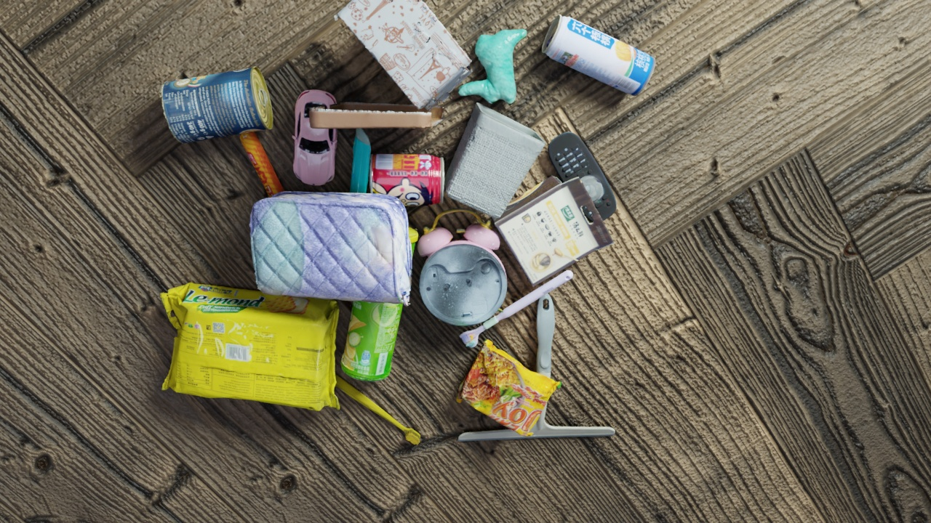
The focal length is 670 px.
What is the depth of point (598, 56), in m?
0.809
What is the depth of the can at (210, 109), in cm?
80.5
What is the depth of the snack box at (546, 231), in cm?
90.1
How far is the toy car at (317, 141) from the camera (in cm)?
84.7
